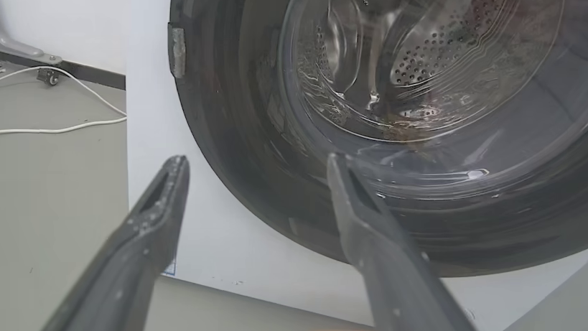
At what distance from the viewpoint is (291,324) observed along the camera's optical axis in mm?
635

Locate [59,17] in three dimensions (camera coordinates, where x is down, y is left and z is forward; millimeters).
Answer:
(-430, 681, 941)

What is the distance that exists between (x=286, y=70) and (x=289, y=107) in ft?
0.139

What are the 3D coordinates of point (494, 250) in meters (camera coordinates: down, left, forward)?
(0.096, -0.226, 0.417)

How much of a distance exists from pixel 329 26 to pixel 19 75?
1.133 m

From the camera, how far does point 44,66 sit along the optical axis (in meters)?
1.053

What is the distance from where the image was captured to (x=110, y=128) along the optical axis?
3.099 feet

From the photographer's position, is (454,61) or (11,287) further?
(11,287)

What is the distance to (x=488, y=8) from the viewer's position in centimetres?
34.9

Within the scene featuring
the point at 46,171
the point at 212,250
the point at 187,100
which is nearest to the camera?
the point at 187,100

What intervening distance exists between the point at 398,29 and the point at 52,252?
0.686 metres

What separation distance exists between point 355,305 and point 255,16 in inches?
19.26

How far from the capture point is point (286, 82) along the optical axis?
0.376m

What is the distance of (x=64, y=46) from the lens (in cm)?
100.2

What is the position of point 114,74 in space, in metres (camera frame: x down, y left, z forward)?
(-0.290, 0.570, 1.066)

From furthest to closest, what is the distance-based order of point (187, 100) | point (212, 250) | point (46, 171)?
point (46, 171), point (212, 250), point (187, 100)

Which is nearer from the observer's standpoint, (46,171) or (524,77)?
(524,77)

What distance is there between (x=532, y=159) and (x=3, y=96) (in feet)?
4.076

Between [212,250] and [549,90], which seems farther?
[212,250]

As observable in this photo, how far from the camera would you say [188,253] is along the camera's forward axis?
56.4 centimetres

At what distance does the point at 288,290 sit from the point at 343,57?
392mm

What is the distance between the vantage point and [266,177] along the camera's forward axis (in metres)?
0.411

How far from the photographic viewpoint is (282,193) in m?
0.422
